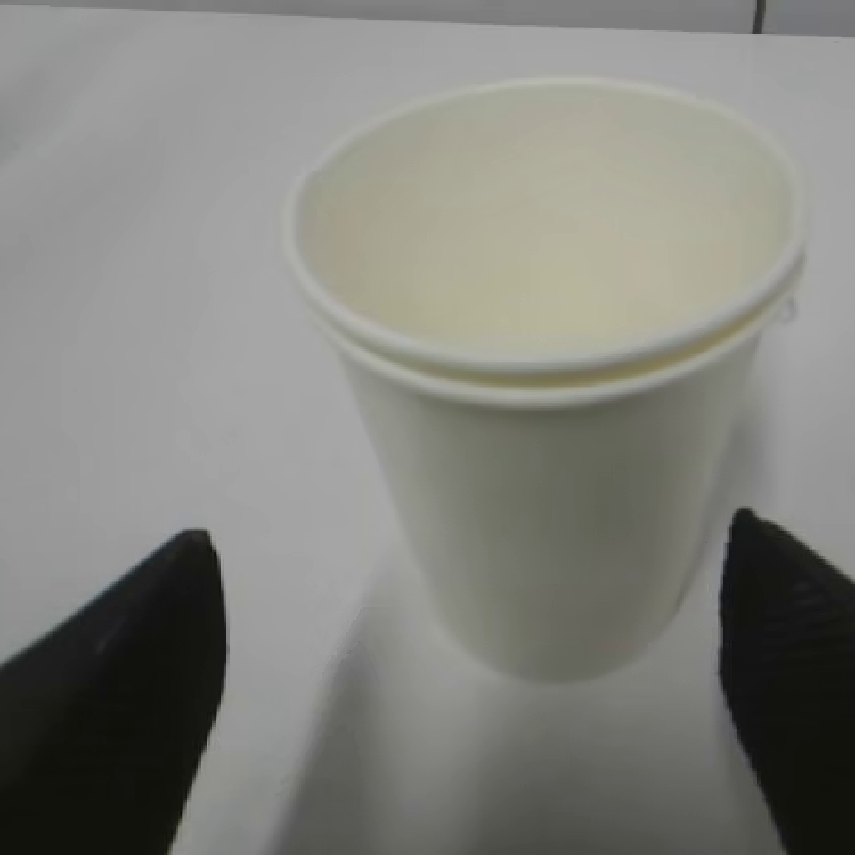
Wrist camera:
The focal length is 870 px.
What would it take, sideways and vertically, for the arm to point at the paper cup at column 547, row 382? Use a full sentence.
In the plane perpendicular to the gripper's axis, the tool must move to align with the paper cup at column 547, row 382 by 0.01 m right and 0.03 m up.
